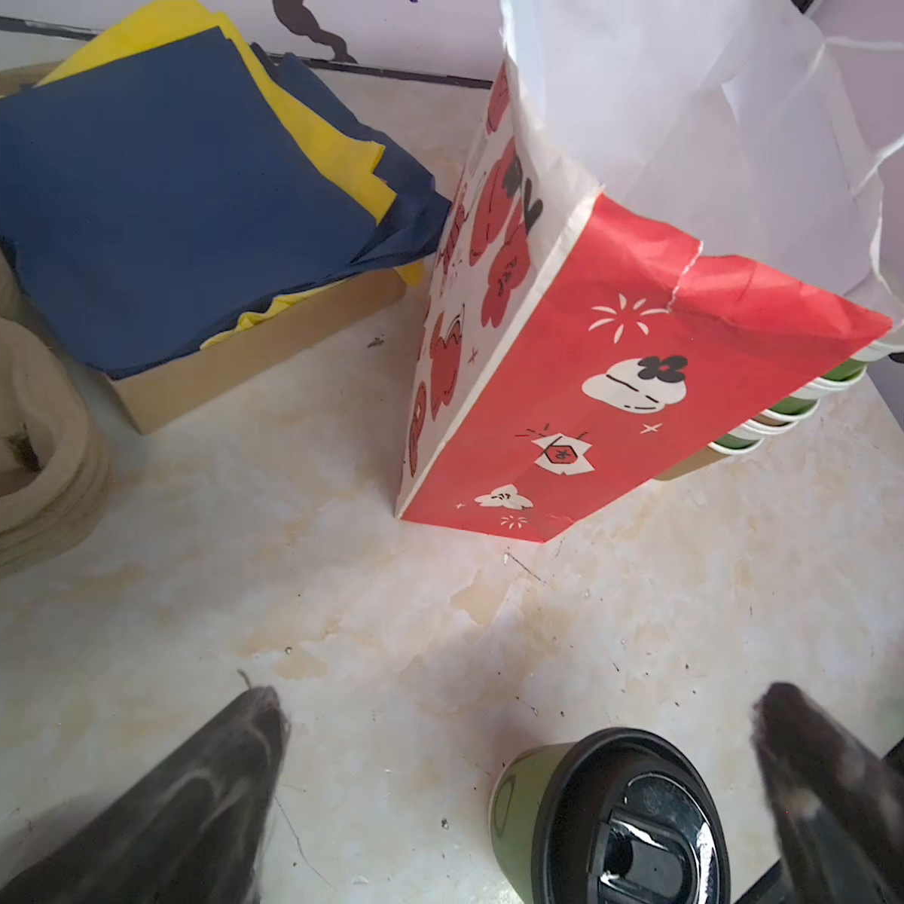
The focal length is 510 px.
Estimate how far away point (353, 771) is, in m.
0.28
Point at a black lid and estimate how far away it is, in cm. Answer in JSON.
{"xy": [630, 836], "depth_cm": 19.6}
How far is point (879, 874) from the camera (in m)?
0.07
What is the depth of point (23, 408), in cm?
21.9
